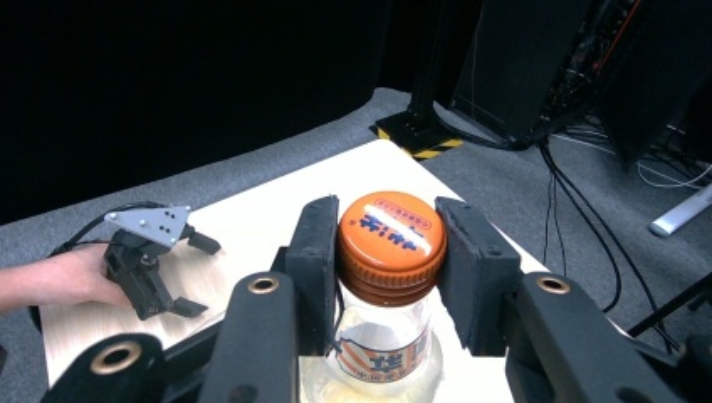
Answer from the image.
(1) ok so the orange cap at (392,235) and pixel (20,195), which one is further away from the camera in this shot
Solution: pixel (20,195)
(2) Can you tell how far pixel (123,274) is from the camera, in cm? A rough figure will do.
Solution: roughly 40 centimetres
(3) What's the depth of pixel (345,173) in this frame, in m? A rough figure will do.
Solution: roughly 0.66 metres
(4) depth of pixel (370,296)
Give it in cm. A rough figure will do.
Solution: roughly 9 centimetres
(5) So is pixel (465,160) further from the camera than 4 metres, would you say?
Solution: no
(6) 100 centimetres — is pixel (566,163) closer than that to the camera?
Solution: no
